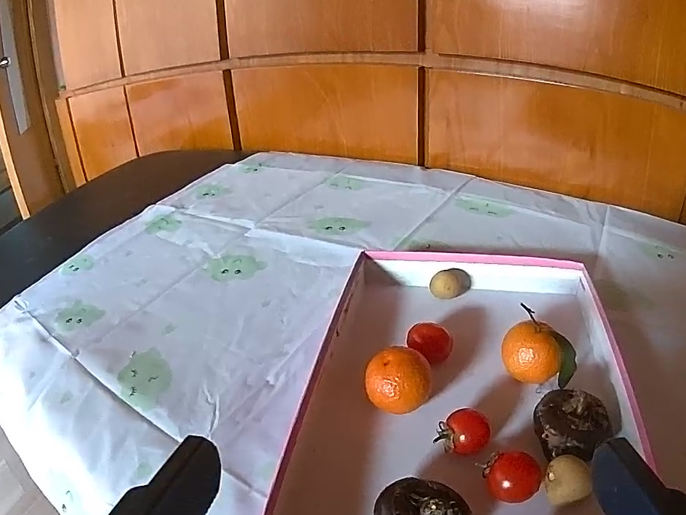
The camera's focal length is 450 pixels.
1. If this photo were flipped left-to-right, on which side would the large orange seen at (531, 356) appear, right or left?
Left.
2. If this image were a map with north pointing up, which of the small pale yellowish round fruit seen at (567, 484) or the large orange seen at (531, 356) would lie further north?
The large orange.
